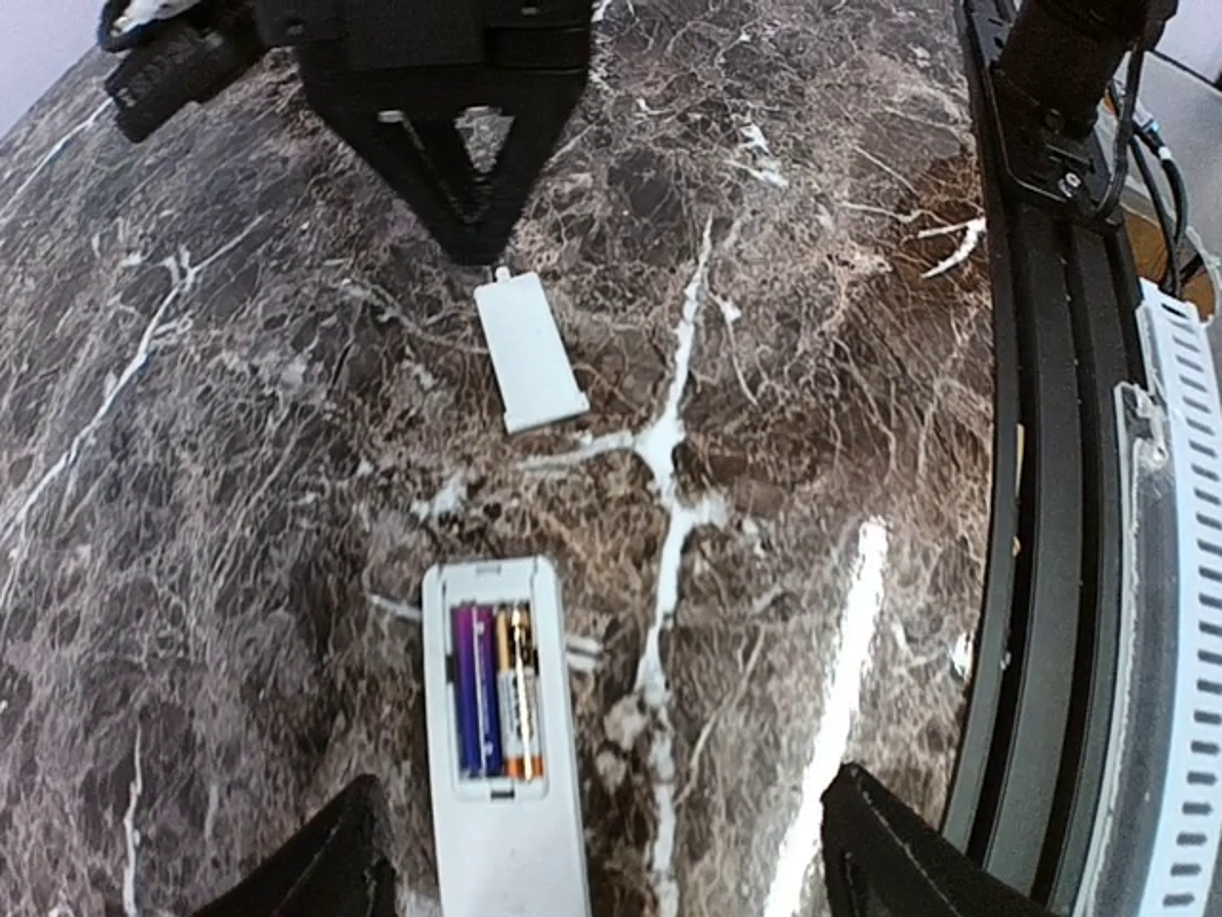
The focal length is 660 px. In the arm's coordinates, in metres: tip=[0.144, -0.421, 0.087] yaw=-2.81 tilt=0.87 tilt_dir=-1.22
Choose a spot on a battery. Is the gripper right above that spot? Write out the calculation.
Battery: at (478, 717)
Spot straight below the gripper: (615, 786)
Offset right in the picture ≈ -0.033 m
Offset up in the picture ≈ 0.018 m
Picture right, in the arm's axes = (cos(yaw), sin(yaw)) = (cos(-2.81), sin(-2.81)) = (-0.946, -0.326)
Picture up, in the arm's axes = (-sin(yaw), cos(yaw)) = (0.326, -0.946)
Move = offset right × picture right + offset up × picture up = -0.033 × (-0.946, -0.326) + 0.018 × (0.326, -0.946) = (0.037, -0.006) m
Goal = tip + move = (0.144, -0.421) + (0.037, -0.006) = (0.181, -0.427) m
Distance to move = √(0.037² + (-0.006)²) = 0.037 m
Lined up (within 0.02 m)? 0.037 ≥ 0.02, so no
